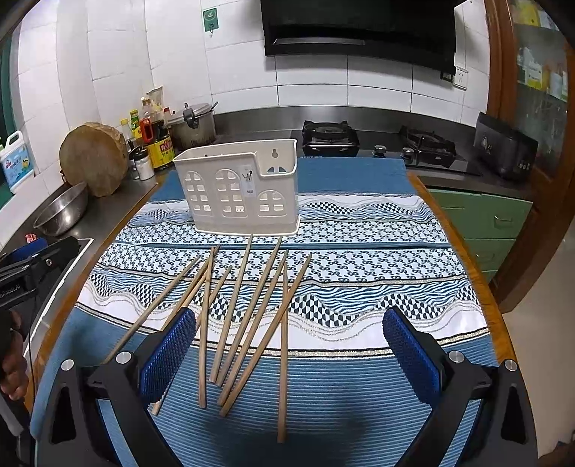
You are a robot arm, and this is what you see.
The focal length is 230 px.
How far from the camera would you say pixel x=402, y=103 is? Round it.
0.91 m
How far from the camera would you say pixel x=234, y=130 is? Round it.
1.06 m
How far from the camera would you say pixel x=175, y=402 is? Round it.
0.18 m
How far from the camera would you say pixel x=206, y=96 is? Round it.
0.96 m
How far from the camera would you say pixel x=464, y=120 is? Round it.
0.87 m
